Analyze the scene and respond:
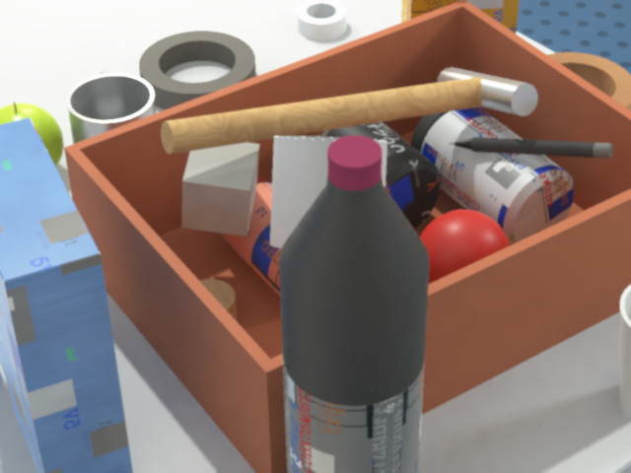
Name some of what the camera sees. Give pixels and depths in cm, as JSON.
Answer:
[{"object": "cube", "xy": [220, 188], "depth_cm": 106.3}, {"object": "jar", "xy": [494, 176], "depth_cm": 113.9}]

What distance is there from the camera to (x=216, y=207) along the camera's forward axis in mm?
1079

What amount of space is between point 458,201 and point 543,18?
5.309 ft

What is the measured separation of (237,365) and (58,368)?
4.78 inches

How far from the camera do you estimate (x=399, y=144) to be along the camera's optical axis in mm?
1160

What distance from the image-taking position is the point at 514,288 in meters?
1.009

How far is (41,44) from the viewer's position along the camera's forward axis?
143.5 centimetres

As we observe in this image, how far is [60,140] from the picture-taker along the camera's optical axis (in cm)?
123.6

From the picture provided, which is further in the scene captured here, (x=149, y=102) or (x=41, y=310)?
(x=149, y=102)

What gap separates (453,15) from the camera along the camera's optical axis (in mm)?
1249

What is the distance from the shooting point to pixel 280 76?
116.9 centimetres

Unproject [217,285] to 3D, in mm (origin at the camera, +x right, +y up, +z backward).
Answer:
(-78, -39, -1106)

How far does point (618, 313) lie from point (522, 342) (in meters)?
0.105

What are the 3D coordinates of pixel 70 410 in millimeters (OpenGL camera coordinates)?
(-163, -116, -922)

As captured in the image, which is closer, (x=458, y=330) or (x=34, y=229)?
(x=34, y=229)

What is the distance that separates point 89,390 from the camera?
36.14 inches

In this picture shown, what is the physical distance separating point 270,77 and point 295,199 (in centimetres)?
19.3

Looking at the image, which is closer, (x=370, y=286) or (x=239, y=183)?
(x=370, y=286)
